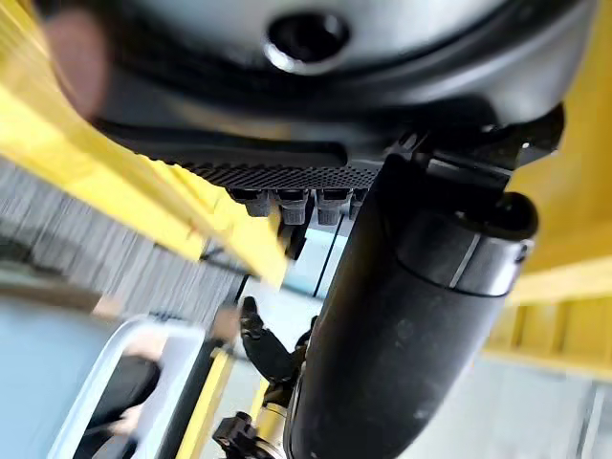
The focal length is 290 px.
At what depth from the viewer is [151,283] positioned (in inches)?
48.73

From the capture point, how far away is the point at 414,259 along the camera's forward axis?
2.28 inches

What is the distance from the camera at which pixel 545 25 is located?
0.125 feet

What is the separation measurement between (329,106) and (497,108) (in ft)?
0.096

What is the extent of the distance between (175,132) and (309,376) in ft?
0.223

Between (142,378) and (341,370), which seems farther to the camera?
(142,378)

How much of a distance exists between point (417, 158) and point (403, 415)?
0.056m

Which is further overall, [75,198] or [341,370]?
[75,198]

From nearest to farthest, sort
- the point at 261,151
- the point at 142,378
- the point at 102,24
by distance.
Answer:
1. the point at 102,24
2. the point at 261,151
3. the point at 142,378

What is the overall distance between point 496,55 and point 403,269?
0.126ft

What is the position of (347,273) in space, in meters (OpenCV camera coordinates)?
(0.007, 0.008, 0.069)

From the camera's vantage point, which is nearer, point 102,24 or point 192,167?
point 102,24

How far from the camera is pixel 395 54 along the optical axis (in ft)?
0.150

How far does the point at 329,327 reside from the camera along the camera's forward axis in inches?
2.92

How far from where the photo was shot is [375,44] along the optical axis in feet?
0.145

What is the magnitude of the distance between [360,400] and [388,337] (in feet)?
0.058

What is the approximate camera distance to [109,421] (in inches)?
22.76

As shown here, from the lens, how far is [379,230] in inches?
2.38

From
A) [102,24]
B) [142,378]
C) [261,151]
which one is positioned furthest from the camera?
[142,378]

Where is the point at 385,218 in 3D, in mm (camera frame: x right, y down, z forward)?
(14, -5, 59)

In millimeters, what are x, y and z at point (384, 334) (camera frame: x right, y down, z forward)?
(14, 20, 64)

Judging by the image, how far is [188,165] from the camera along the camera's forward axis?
0.075m
